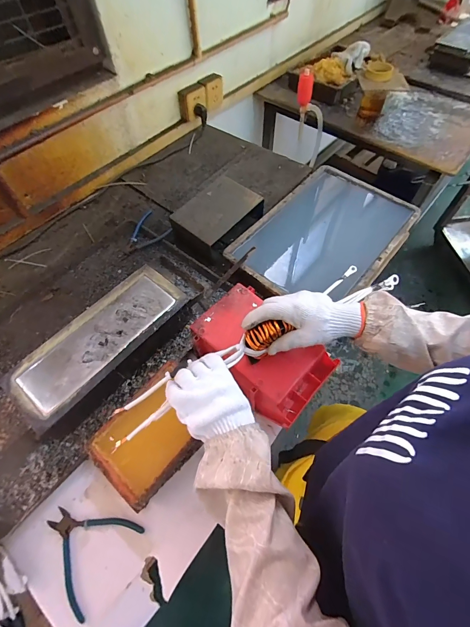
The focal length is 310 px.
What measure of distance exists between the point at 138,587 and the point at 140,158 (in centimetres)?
105.9

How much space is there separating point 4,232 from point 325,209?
34.04 inches

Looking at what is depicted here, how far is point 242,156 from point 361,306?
78.2cm

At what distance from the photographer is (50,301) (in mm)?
701

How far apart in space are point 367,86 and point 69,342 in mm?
1177

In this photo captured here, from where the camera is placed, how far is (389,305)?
1.361 ft

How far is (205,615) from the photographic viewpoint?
1059mm

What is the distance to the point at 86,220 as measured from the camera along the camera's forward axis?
33.67 inches

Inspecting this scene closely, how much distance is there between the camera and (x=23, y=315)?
68.7 centimetres

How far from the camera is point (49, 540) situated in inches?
19.35

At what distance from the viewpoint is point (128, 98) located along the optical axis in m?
0.837

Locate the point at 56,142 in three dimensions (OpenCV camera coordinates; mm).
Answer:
(-464, -447, 777)

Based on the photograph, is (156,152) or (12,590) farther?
(156,152)

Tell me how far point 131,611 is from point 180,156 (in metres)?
1.112

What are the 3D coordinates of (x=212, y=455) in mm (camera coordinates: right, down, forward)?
(-26, 163, 359)

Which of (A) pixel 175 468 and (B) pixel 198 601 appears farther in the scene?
(B) pixel 198 601

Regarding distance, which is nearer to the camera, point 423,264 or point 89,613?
point 89,613

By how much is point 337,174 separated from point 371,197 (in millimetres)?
114

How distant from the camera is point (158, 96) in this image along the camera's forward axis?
36.16 inches

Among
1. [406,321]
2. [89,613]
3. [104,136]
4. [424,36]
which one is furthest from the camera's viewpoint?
[424,36]

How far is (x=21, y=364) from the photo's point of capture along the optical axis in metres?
0.553

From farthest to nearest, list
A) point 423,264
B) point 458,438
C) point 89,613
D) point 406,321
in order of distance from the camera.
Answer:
point 423,264
point 89,613
point 406,321
point 458,438

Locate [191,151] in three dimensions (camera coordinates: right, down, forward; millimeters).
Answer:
(-151, -558, 1030)
